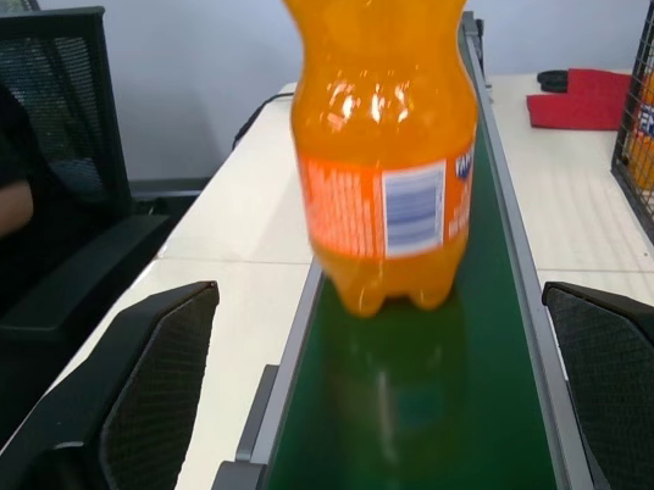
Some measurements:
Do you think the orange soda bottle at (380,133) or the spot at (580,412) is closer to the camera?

The spot at (580,412) is nearer.

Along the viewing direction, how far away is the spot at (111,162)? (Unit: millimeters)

The camera is 763 millimeters from the spot at (111,162).

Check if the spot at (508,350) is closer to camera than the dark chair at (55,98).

yep

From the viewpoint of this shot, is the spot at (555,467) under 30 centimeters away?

yep

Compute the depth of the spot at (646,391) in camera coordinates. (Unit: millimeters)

That's 68 millimeters.

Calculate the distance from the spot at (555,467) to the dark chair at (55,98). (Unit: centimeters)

82.4 centimeters or so.

